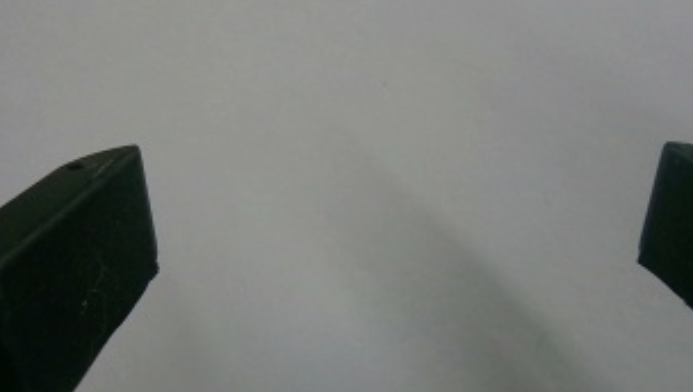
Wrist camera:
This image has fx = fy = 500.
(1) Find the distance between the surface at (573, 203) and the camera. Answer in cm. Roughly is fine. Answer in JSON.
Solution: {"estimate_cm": 16}
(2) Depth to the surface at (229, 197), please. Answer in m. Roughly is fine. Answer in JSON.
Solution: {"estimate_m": 0.18}
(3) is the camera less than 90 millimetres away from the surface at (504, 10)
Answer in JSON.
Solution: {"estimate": false}
